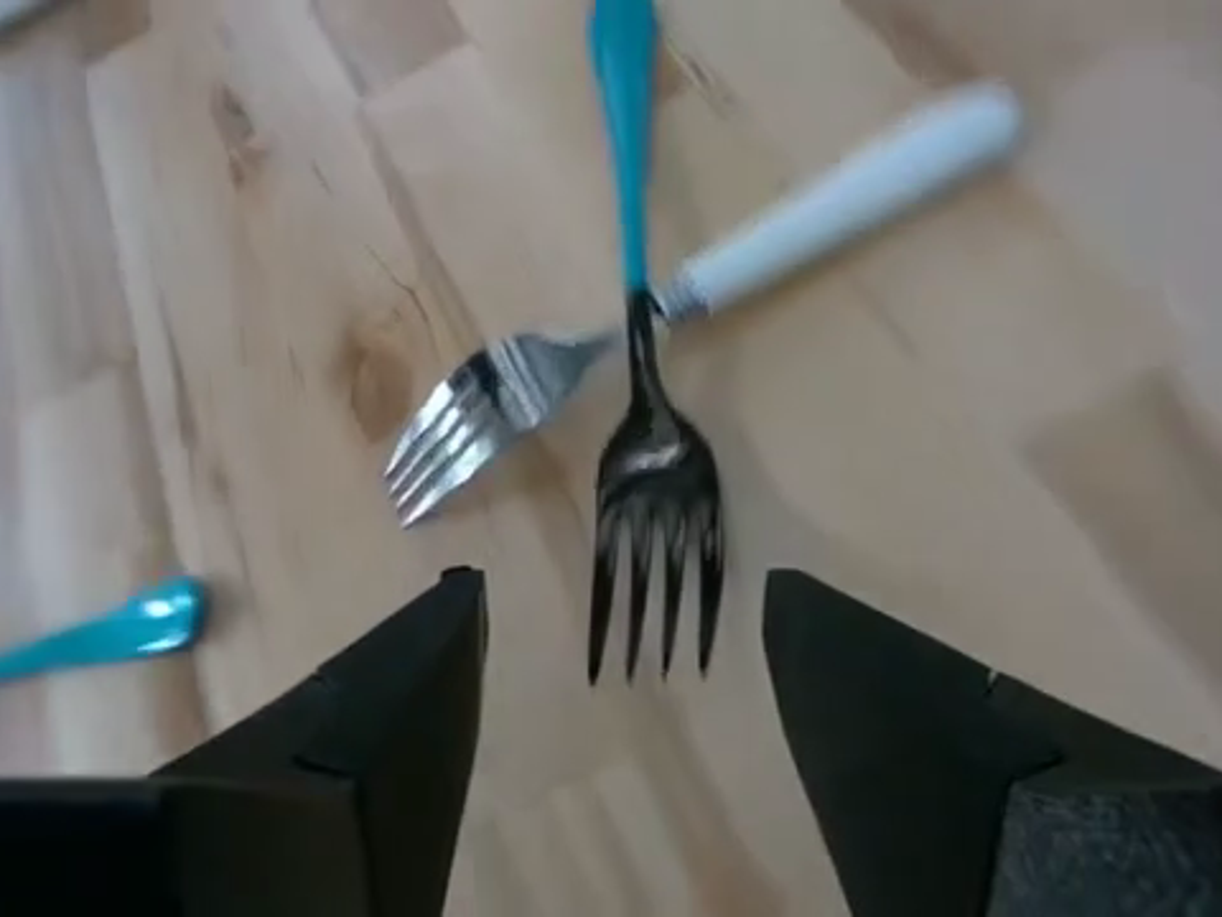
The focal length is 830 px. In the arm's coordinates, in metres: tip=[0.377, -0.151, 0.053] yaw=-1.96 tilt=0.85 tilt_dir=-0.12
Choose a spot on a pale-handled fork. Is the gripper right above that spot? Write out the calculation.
Pale-handled fork: pixel (500, 396)
Where the gripper would land: (701, 694)
Offset right in the image ≈ -0.037 m
Offset up in the image ≈ 0.064 m
Image right, in the arm's axes = (cos(yaw), sin(yaw)) = (cos(-1.96), sin(-1.96)) = (-0.379, -0.925)
Image up, in the arm's axes = (-sin(yaw), cos(yaw)) = (0.925, -0.379)
Move = offset right × image right + offset up × image up = -0.037 × (-0.379, -0.925) + 0.064 × (0.925, -0.379) = (0.073, 0.010) m
New position = tip + move = (0.377, -0.151) + (0.073, 0.010) = (0.450, -0.141) m
Distance to move = √(0.073² + 0.010²) = 0.074 m
Lined up (within 0.02 m)? 0.074 ≥ 0.02, so no
